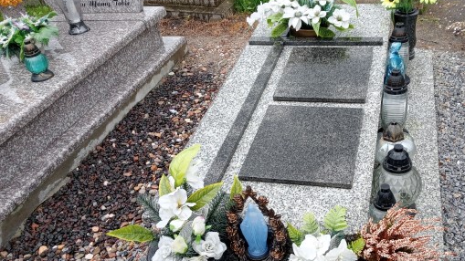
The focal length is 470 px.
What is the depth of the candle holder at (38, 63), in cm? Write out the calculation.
Endpoints: (26, 39), (44, 81)
True size ≈ 21.5 cm
Size in the image = √((44 − 26)² + (81 − 39)²) = 46 px
Depth = focal length × true size / size in the image = 470 × 21.5 / 46 = 219.7 cm
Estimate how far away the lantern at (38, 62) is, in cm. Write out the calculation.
Endpoints: (26, 38), (44, 81)
True size ≈ 22.0 cm
Size in the image = √((44 − 26)² + (81 − 38)²) = 47 px
Depth = focal length × true size / size in the image = 470 × 22.0 / 47 = 220.0 cm
